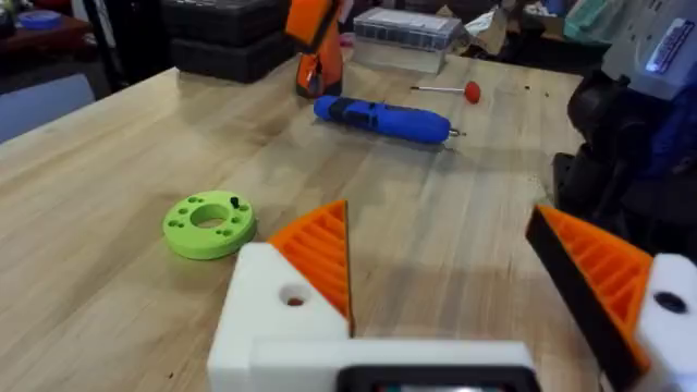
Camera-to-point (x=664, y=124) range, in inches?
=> 14.1 inches.
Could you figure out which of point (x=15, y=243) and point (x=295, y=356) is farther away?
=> Point (x=15, y=243).
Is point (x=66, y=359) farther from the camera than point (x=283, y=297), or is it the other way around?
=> Point (x=66, y=359).
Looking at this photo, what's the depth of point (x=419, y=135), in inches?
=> 22.1 inches.
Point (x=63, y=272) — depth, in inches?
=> 14.3 inches.
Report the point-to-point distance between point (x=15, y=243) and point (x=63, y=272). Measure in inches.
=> 3.0 inches.
